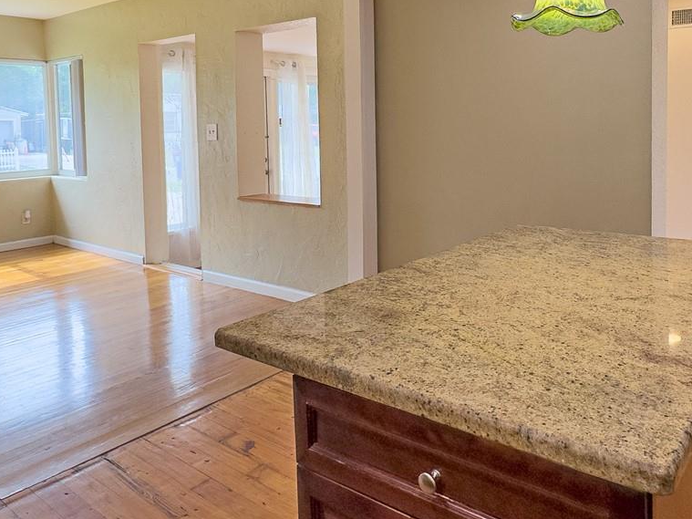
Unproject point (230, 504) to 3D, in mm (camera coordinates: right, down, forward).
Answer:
(-398, 875, 2443)

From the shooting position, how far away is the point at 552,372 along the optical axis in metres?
0.96

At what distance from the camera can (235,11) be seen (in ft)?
15.2

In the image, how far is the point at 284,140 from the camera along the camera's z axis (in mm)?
7061

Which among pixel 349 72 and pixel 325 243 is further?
pixel 325 243

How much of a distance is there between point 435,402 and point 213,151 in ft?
15.1

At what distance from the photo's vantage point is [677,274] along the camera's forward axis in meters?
1.46

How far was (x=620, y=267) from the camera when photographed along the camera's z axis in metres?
1.57

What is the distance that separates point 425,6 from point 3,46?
221 inches

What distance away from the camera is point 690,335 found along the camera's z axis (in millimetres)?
1061

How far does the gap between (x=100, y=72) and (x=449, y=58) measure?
4.45 metres

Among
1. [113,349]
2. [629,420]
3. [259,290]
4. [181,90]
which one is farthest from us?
[181,90]

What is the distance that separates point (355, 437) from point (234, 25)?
432 cm

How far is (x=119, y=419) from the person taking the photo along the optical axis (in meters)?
3.17

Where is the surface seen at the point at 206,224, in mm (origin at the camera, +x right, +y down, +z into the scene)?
(-1207, -375, 5406)

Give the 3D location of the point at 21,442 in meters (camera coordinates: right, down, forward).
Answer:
(-1.42, 0.77, 3.03)

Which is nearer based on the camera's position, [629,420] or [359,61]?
[629,420]

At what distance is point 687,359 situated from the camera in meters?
0.96

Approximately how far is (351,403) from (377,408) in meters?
0.06

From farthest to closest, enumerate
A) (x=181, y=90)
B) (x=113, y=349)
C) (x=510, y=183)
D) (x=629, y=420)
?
1. (x=181, y=90)
2. (x=113, y=349)
3. (x=510, y=183)
4. (x=629, y=420)

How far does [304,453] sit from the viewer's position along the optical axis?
123 centimetres

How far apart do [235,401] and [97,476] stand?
2.33 feet

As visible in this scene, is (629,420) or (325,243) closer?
(629,420)
